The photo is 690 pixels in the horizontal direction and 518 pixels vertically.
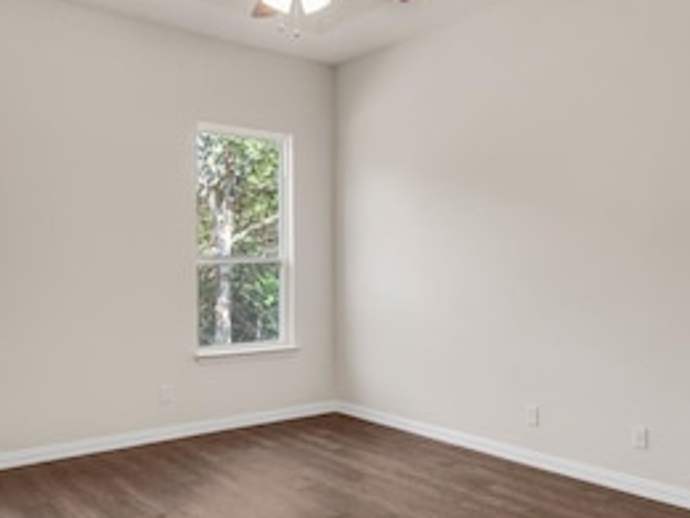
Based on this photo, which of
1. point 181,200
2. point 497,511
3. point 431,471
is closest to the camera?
point 497,511

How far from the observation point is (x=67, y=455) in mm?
4570

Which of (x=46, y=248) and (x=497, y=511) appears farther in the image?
(x=46, y=248)

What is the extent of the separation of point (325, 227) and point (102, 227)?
6.48 ft

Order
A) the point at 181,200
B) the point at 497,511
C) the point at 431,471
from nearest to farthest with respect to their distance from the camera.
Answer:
the point at 497,511 < the point at 431,471 < the point at 181,200

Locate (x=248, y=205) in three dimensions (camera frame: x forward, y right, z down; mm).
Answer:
(5626, -787, -420)

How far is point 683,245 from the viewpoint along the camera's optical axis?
12.2 feet

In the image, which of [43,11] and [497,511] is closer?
[497,511]

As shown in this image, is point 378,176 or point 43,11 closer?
point 43,11

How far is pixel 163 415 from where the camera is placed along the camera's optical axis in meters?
5.02

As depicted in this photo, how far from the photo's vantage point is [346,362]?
19.5 ft

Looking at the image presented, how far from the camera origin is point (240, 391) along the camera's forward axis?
545cm

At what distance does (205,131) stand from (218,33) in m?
0.73

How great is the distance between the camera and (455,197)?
16.5 ft

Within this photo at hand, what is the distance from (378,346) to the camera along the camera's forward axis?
5634mm

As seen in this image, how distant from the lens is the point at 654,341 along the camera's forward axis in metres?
3.82

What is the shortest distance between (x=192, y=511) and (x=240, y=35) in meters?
3.42

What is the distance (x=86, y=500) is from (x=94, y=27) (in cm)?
304

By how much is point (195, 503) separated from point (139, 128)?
262 centimetres

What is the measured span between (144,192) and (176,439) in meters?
1.80

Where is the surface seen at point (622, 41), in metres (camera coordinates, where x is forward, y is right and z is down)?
(3.98, 1.58, -1.23)

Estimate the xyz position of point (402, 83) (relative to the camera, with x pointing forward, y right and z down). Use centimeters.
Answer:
(545, 44, -136)

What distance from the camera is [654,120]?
3.84 metres
